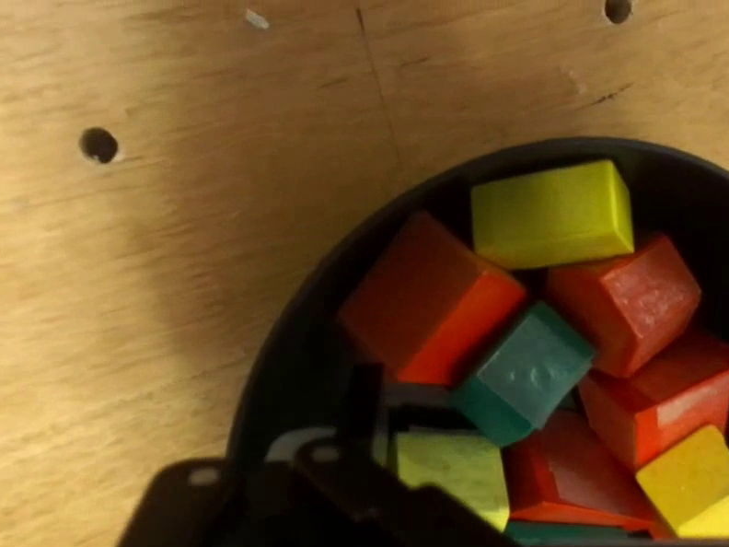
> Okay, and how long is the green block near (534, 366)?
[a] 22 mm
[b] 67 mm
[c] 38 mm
[c]
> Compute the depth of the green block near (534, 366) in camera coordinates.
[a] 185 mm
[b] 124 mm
[a]
